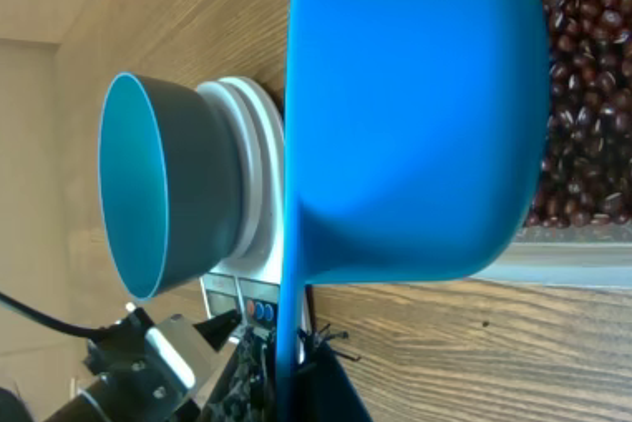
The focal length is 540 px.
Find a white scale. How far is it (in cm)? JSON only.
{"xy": [243, 281], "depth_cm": 43.2}
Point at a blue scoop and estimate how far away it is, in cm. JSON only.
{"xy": [415, 90], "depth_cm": 9.2}
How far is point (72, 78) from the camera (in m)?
1.00
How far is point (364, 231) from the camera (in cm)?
9.3
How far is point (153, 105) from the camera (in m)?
0.34
